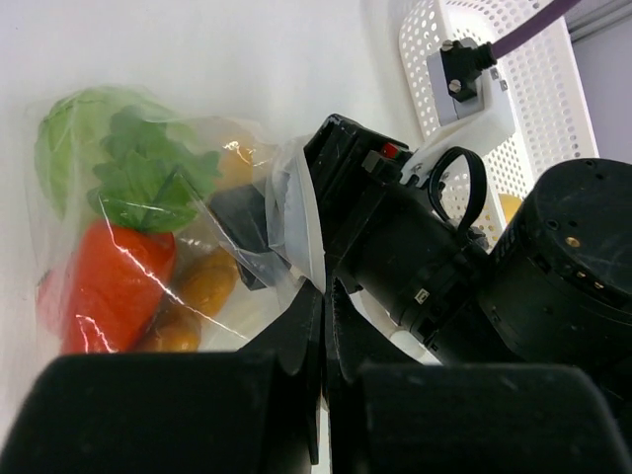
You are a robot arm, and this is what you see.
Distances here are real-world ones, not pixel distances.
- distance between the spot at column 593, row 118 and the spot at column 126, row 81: 0.728 meters
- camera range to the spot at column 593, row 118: 0.660 meters
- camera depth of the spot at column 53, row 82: 0.263 meters
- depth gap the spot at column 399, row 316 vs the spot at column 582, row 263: 0.082 meters
